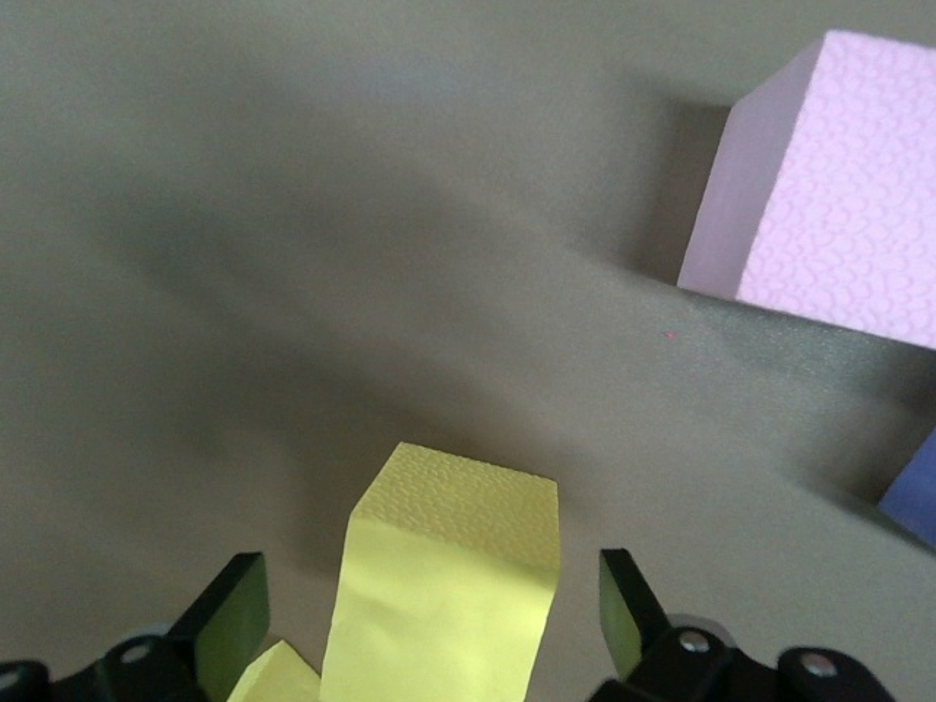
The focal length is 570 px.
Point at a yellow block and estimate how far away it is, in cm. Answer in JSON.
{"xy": [449, 563], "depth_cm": 15.4}
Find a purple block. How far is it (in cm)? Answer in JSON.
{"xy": [816, 218], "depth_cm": 12.5}
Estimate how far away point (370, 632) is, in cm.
16.0
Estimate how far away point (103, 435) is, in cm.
22.9
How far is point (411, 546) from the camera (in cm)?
15.4
